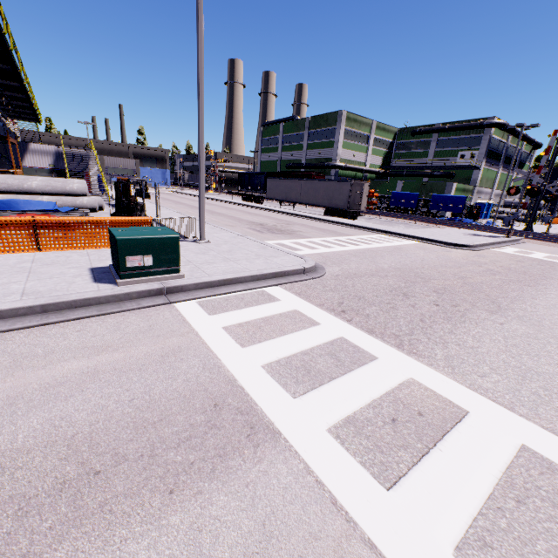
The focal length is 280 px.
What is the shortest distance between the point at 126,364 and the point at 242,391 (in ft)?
5.95

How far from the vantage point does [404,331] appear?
5.79 m

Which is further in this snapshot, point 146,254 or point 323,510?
point 146,254

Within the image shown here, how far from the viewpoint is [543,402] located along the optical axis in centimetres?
401

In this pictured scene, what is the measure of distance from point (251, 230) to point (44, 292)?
12273 millimetres

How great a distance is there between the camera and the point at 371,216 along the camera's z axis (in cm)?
3247

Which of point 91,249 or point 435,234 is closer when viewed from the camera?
point 91,249

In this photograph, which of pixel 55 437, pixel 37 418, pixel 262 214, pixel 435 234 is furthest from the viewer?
pixel 262 214

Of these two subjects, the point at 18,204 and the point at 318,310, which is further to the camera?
the point at 18,204

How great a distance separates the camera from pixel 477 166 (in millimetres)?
44000

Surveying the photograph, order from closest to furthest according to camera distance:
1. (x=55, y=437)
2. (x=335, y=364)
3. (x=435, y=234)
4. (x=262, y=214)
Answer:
(x=55, y=437)
(x=335, y=364)
(x=435, y=234)
(x=262, y=214)

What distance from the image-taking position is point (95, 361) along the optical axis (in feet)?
13.5

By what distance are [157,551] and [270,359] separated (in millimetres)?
2642

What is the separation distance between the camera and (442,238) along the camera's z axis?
1833cm

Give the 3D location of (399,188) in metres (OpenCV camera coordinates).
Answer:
(20.40, -15.24, 47.12)

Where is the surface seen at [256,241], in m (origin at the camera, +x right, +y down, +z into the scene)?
(-0.99, -1.64, 12.37)

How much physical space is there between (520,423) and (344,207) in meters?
25.7

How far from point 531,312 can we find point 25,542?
33.3ft

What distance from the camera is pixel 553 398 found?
4.10m

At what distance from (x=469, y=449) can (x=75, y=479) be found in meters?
4.05

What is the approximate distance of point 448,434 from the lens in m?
3.33

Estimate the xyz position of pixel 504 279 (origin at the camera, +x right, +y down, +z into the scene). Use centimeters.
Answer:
(847, 2, 1048)

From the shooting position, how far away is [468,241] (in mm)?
17672
